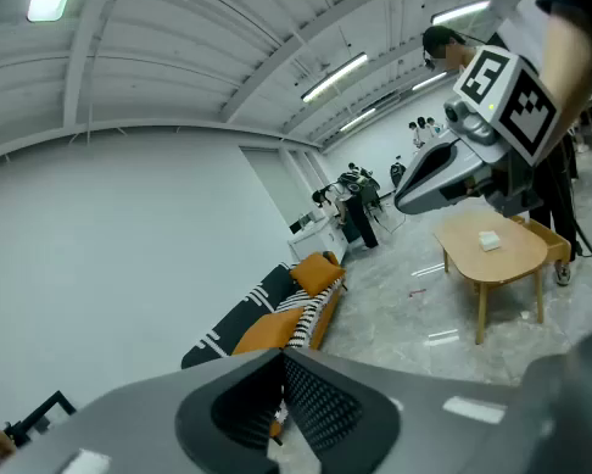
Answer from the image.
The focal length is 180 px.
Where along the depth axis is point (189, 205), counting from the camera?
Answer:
roughly 1.68 metres
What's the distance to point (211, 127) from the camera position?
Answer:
roughly 2.27 metres
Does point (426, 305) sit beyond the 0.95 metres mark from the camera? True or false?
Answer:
true
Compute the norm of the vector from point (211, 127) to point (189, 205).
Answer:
roughly 1.35 metres
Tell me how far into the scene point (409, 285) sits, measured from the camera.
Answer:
roughly 1.56 metres
